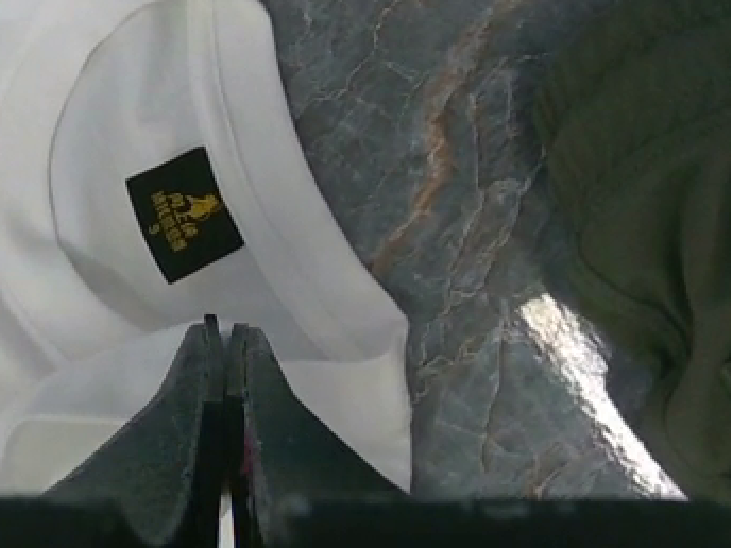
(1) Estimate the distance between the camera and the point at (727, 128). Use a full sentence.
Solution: The point at (727, 128) has a depth from the camera of 0.214 m.
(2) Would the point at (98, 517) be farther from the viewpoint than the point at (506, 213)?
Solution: no
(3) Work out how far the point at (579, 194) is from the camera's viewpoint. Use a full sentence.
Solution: The camera sees the point at (579, 194) at a depth of 0.236 m.
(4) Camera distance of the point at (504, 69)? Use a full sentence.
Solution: The point at (504, 69) lies at roughly 0.280 m from the camera.
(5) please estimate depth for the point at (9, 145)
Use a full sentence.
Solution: The photo places the point at (9, 145) at a depth of 0.299 m.
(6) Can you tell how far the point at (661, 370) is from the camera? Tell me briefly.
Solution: The point at (661, 370) is at a depth of 0.255 m.
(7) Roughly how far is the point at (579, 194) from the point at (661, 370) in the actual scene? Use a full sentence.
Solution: The distance of the point at (579, 194) from the point at (661, 370) is about 0.059 m.
